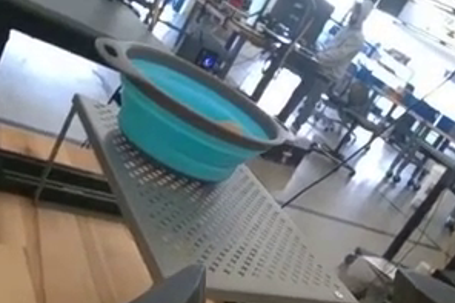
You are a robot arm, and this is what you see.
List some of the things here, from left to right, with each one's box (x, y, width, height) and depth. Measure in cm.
1. teal collapsible colander: [97, 38, 186, 143]; 46.4 cm
2. black office chair: [309, 80, 72, 97]; 476.2 cm
3. black office chair: [311, 72, 43, 60]; 471.8 cm
4. black office chair: [384, 114, 42, 71]; 465.7 cm

